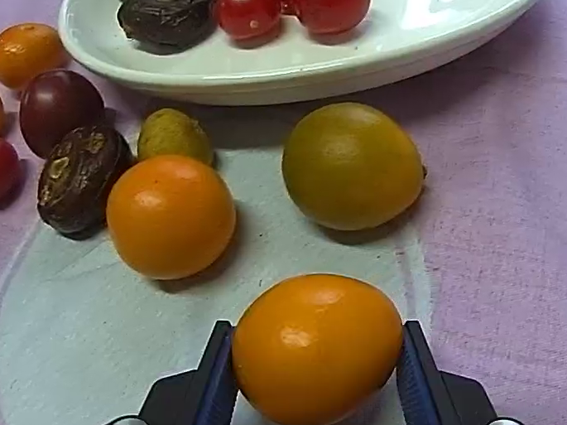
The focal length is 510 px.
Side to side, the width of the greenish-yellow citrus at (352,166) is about 39 millimetres.
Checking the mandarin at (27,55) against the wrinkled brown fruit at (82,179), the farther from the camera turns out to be the mandarin.
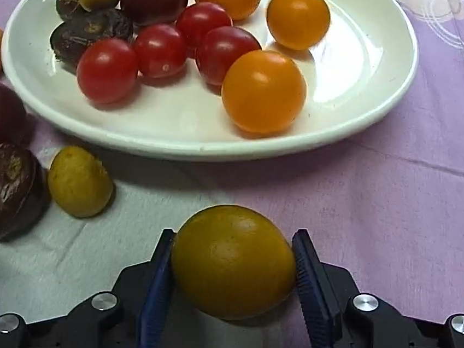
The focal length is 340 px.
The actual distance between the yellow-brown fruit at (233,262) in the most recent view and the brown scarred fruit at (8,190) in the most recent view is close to 93 millimetres.
